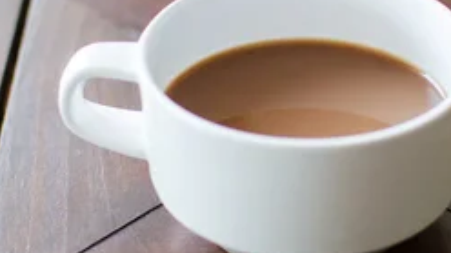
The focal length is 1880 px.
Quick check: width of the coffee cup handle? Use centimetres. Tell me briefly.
The coffee cup handle: about 2.3cm.
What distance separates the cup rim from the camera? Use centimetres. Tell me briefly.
47.9cm.
